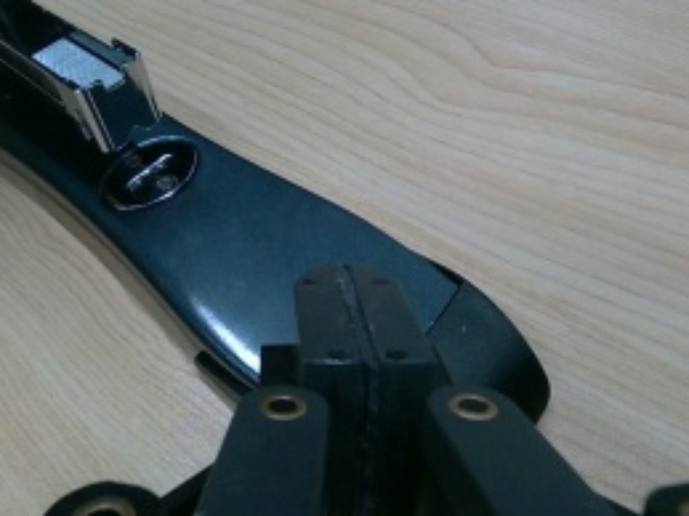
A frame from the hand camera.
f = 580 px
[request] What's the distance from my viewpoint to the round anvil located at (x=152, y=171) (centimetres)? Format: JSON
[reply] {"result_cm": 15.0}
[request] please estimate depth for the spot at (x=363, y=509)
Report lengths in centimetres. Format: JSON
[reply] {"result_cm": 7.7}
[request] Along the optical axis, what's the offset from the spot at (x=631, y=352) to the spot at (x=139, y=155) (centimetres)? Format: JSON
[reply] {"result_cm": 2.2}
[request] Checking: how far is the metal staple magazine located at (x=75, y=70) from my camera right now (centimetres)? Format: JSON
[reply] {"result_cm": 13.5}
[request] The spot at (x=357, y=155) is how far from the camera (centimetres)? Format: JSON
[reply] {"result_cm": 17.4}
